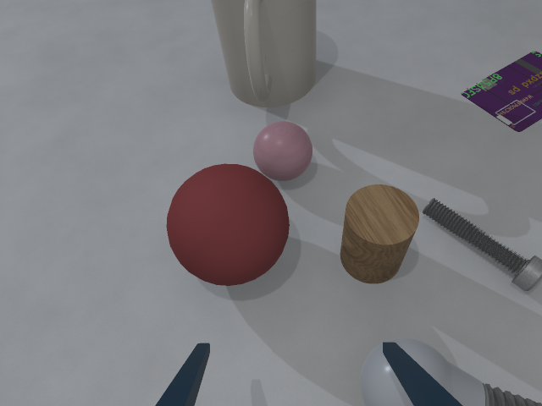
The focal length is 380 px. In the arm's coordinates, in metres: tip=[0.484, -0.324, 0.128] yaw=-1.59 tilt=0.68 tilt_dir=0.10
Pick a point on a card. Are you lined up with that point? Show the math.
Card: at (511, 92)
Where the gripper would land if lowered straight down: (301, 381)
Error right in the picture: about 0.172 m
Error up in the picture: about 0.199 m
Picture right, in the arm's axes = (cos(yaw), sin(yaw)) = (cos(-1.59), sin(-1.59)) = (-0.019, -1.000)
Picture up, in the arm's axes = (-sin(yaw), cos(yaw)) = (1.000, -0.019)
Move = error right * picture right + error up * picture up = 0.172 * (-0.019, -1.000) + 0.199 * (1.000, -0.019) = (0.196, -0.176) m
Target = tip + move = (0.484, -0.324) + (0.196, -0.176) = (0.680, -0.500) m
Distance to move = sqrt(0.196^2 + (-0.176)^2) = 0.263 m
Lined up (within 0.02 m)? 0.263 >= 0.02, so no
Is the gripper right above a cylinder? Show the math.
Cylinder: at (377, 233)
Where the gripper would land if lowered straight down: (301, 381)
Error right in the picture: about 0.041 m
Error up in the picture: about 0.057 m
Picture right, in the arm's axes = (cos(yaw), sin(yaw)) = (cos(-1.59), sin(-1.59)) = (-0.019, -1.000)
Picture up, in the arm's axes = (-sin(yaw), cos(yaw)) = (1.000, -0.019)
Move = error right * picture right + error up * picture up = 0.041 * (-0.019, -1.000) + 0.057 * (1.000, -0.019) = (0.056, -0.042) m
Target = tip + move = (0.484, -0.324) + (0.056, -0.042) = (0.540, -0.366) m
Distance to move = sqrt(0.056^2 + (-0.042)^2) = 0.070 m
Lined up (within 0.02 m)? 0.070 >= 0.02, so no
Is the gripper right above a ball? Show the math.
Ball: at (228, 224)
Where the gripper would land if lowered straight down: (301, 381)
Error right in the picture: about -0.029 m
Error up in the picture: about 0.057 m
Picture right, in the arm's axes = (cos(yaw), sin(yaw)) = (cos(-1.59), sin(-1.59)) = (-0.019, -1.000)
Picture up, in the arm's axes = (-sin(yaw), cos(yaw)) = (1.000, -0.019)
Move = error right * picture right + error up * picture up = -0.029 * (-0.019, -1.000) + 0.057 * (1.000, -0.019) = (0.058, 0.028) m
Target = tip + move = (0.484, -0.324) + (0.058, 0.028) = (0.542, -0.296) m
Distance to move = sqrt(0.058^2 + 0.028^2) = 0.064 m
Lined up (within 0.02 m)? 0.064 >= 0.02, so no
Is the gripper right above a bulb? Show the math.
Bulb: at (449, 375)
Where the gripper would land if lowered straight down: (301, 381)
Error right in the picture: about 0.061 m
Error up in the picture: about -0.006 m
Picture right, in the arm's axes = (cos(yaw), sin(yaw)) = (cos(-1.59), sin(-1.59)) = (-0.019, -1.000)
Picture up, in the arm's axes = (-sin(yaw), cos(yaw)) = (1.000, -0.019)
Move = error right * picture right + error up * picture up = 0.061 * (-0.019, -1.000) + (-0.006) * (1.000, -0.019) = (-0.007, -0.061) m
Target = tip + move = (0.484, -0.324) + (-0.007, -0.061) = (0.477, -0.385) m
Distance to move = sqrt((-0.007)^2 + (-0.061)^2) = 0.061 m
Lined up (within 0.02 m)? 0.061 >= 0.02, so no
